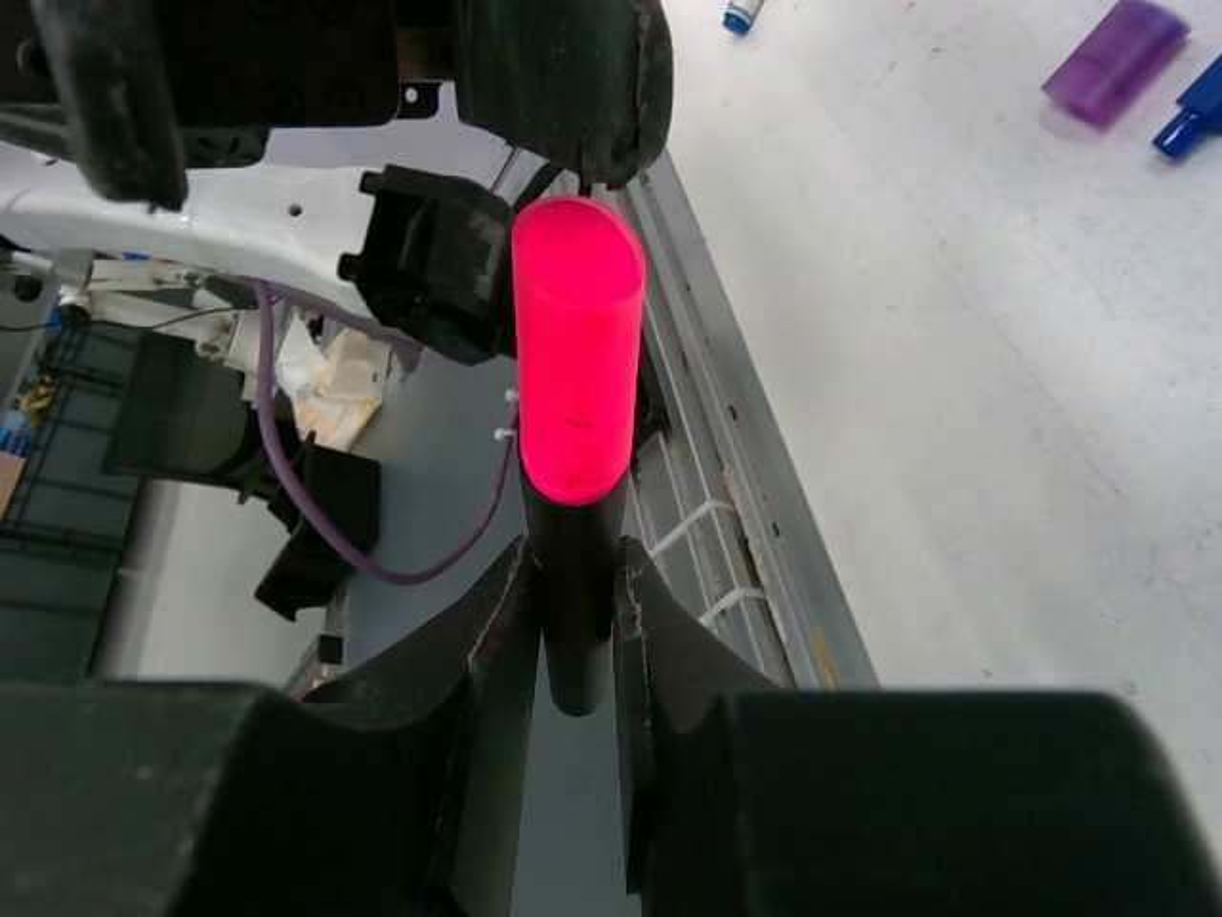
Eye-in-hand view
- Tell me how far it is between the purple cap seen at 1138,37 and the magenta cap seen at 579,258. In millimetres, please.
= 229
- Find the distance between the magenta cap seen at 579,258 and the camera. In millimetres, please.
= 90
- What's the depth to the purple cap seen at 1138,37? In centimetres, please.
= 21.9
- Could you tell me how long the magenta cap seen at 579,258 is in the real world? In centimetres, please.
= 4.2
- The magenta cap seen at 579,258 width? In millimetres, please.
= 16
